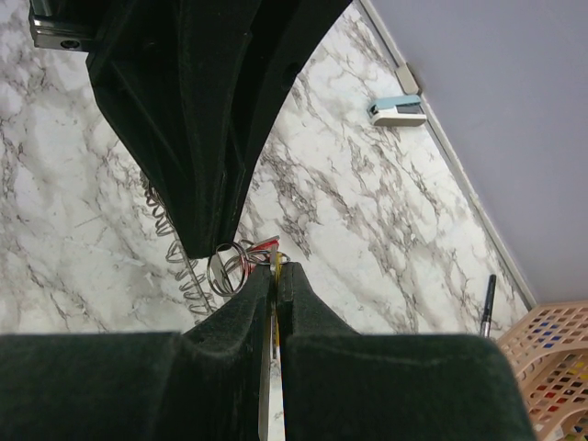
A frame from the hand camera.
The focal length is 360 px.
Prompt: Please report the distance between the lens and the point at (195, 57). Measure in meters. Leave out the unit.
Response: 0.095

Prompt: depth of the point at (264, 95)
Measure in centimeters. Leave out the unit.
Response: 12.1

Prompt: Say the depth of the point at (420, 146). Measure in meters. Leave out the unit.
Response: 0.642

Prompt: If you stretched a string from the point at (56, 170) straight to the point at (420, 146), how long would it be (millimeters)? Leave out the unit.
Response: 557

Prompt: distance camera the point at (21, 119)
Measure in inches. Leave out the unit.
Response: 17.3

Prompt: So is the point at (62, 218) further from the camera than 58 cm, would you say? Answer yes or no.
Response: no

